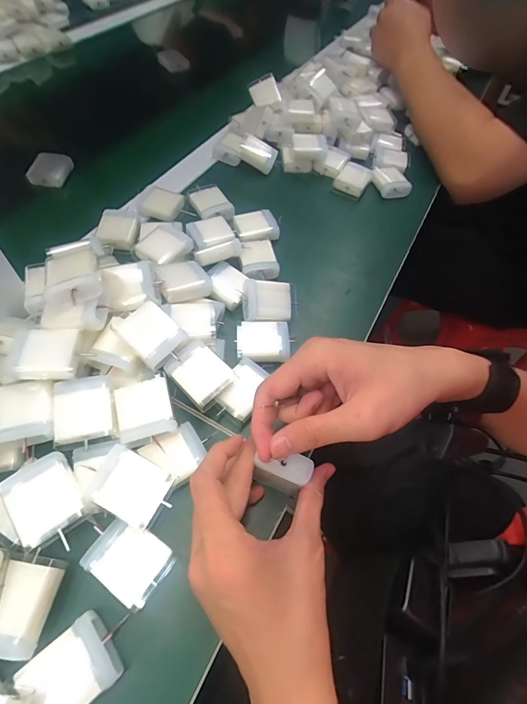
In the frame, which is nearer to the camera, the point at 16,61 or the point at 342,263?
the point at 342,263

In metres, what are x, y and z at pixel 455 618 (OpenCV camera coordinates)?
(0.187, 0.260, 0.351)

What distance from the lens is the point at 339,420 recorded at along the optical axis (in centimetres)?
22.5

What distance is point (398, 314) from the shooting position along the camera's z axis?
111.0cm

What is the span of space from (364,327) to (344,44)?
0.777 m

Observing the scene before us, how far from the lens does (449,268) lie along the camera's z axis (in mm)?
704

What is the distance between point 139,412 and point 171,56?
2.344 ft

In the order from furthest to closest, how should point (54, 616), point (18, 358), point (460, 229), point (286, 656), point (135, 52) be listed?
1. point (135, 52)
2. point (460, 229)
3. point (18, 358)
4. point (54, 616)
5. point (286, 656)

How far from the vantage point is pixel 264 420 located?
0.796 feet

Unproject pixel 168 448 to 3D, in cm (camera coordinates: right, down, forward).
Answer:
(-7.4, 7.6, 28.2)

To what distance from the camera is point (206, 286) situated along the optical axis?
356 millimetres

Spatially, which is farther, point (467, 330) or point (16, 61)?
point (467, 330)

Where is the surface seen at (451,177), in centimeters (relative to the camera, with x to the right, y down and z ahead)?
(26.1, -24.3, 49.6)

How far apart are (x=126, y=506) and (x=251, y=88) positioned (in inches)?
22.97

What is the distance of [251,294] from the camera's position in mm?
354

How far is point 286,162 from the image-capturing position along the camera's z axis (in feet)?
1.647

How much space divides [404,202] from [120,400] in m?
0.452

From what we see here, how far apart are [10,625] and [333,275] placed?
399mm

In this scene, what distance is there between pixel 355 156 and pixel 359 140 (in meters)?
0.024

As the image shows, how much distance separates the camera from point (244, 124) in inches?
21.24

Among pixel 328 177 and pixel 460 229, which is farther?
pixel 460 229

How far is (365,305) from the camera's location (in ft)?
1.324

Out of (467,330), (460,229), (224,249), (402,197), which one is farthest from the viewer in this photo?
(467,330)
